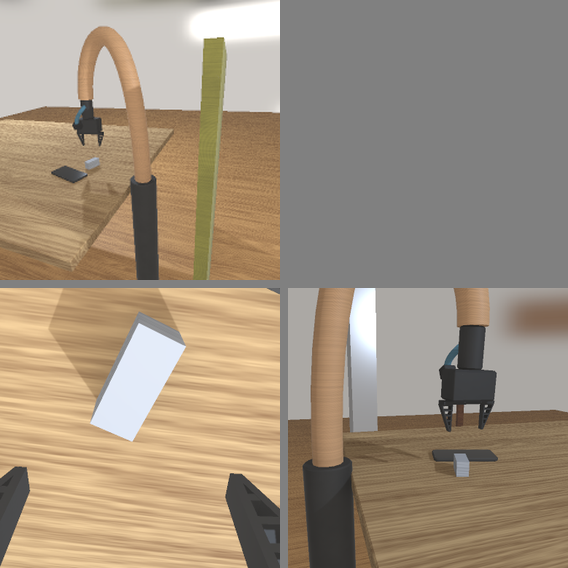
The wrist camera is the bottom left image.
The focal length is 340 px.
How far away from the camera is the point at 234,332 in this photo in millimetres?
177

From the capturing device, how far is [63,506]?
0.763ft

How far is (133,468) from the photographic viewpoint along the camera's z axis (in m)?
0.218

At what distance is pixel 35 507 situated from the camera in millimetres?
233

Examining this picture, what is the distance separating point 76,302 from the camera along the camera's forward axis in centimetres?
16.9

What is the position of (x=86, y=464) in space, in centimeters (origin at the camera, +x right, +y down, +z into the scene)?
(-3.4, 2.3, 21.6)

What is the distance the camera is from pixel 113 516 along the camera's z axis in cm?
23.7

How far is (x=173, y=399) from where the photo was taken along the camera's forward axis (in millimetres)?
195

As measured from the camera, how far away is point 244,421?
202mm

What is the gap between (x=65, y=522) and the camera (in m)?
0.240

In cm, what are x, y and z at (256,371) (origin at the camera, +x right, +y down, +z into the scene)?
(6.4, -3.1, 18.7)
